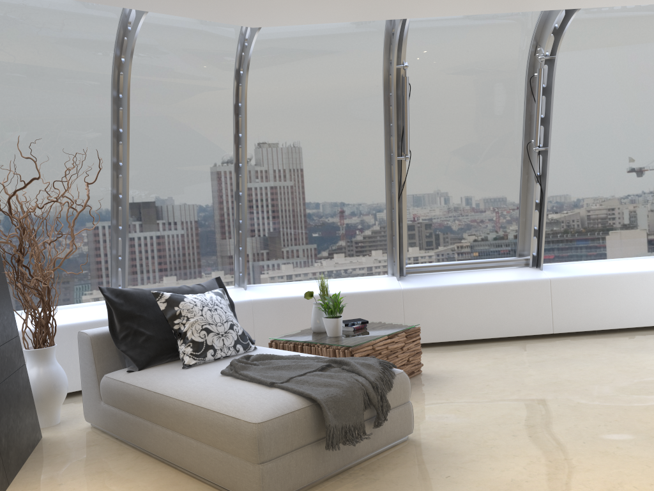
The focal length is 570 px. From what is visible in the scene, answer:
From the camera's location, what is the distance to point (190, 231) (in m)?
5.77

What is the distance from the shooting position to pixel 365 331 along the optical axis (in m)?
4.69

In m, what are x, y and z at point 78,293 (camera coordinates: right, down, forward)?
(-2.34, 0.45, 5.32)

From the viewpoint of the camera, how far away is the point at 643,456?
2915 mm

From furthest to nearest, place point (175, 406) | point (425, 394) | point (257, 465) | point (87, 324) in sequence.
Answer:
point (87, 324) > point (425, 394) > point (175, 406) > point (257, 465)

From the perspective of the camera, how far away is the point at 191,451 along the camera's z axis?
299cm

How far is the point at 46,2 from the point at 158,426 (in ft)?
10.8

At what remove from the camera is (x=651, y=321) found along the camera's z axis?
5901 millimetres

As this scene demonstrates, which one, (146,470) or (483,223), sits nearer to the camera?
(146,470)

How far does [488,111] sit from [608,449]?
374 cm

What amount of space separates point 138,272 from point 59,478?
267 centimetres

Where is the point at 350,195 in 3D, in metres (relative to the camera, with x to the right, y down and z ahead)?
(0.25, -0.53, 6.03)

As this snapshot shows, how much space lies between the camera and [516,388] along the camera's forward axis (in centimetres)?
424

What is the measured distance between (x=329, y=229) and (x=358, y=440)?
334cm

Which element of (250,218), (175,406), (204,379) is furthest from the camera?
(250,218)

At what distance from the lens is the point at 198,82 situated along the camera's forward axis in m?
5.39

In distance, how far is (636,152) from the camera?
19.8ft

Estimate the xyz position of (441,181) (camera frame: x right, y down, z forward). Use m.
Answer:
(1.22, -0.68, 6.04)

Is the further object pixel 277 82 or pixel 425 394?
pixel 277 82

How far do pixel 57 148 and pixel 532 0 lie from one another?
4047 millimetres

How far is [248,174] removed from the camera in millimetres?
5910

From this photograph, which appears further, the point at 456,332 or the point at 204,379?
the point at 456,332

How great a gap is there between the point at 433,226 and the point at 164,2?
356 centimetres
